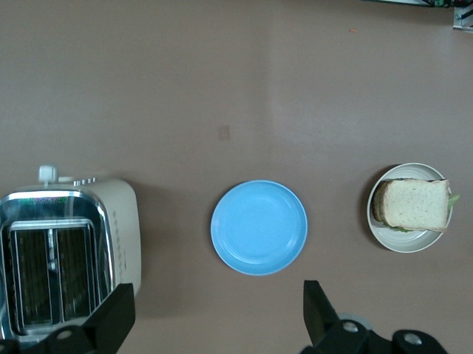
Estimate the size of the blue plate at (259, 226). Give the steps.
Physical span ~ 19.9 cm
Opposite edges: (211, 227), (307, 227)
Apparent span = 307 - 211 = 96 px
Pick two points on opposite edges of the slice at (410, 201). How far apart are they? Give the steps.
Physical span ~ 10.4 cm
Opposite edges: (409, 229), (411, 178)
Apparent span = sqrt((411 - 409)**2 + (229 - 178)**2) = 51 px
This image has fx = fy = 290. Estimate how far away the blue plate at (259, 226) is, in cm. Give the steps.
Depth = focal length * physical span / apparent span = 290 * 19.9 / 96 = 60.1 cm
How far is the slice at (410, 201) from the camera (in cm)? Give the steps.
Depth = focal length * physical span / apparent span = 290 * 10.4 / 51 = 59.1 cm
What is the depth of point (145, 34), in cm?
54.8
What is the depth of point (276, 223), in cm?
60.3
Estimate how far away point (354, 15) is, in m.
0.59
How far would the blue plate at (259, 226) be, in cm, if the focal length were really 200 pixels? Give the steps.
Depth = focal length * physical span / apparent span = 200 * 19.9 / 96 = 41.5 cm
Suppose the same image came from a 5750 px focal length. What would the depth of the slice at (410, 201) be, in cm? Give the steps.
Depth = focal length * physical span / apparent span = 5750 * 10.4 / 51 = 1172.5 cm
